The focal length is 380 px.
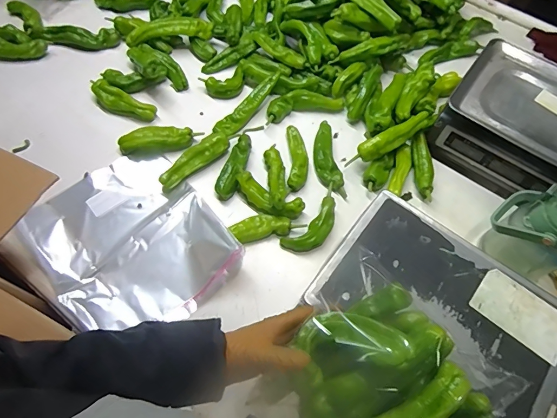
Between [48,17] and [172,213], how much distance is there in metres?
0.62

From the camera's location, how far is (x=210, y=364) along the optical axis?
376 millimetres

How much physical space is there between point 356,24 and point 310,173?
1.113 ft

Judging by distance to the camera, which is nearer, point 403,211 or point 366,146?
point 403,211

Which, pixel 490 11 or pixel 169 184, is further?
pixel 490 11

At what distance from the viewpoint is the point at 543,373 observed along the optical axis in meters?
0.49

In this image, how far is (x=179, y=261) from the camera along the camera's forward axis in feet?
2.14

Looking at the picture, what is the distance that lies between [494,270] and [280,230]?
338 millimetres

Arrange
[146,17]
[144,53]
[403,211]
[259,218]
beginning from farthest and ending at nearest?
[146,17] > [144,53] > [259,218] > [403,211]

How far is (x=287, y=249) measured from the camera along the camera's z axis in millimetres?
668

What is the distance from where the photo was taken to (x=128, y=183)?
719 millimetres

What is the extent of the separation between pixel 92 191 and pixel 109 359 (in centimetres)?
39.9

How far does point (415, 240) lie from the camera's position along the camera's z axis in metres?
0.57

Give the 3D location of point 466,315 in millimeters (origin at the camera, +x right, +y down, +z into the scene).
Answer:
(263, 149, 526)

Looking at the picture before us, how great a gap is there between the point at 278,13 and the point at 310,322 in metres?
0.72

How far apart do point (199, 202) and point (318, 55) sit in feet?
1.34

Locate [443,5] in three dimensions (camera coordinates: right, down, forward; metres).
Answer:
(0.361, -0.447, 0.826)

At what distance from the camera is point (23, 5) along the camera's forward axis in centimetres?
84.8

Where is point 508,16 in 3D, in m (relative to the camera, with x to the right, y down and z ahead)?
(0.587, -0.491, 0.962)

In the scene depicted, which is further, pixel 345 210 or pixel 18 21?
pixel 18 21

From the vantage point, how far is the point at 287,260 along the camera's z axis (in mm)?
663

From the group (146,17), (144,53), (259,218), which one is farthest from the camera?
(146,17)

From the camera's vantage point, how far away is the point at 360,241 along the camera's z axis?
0.57 m
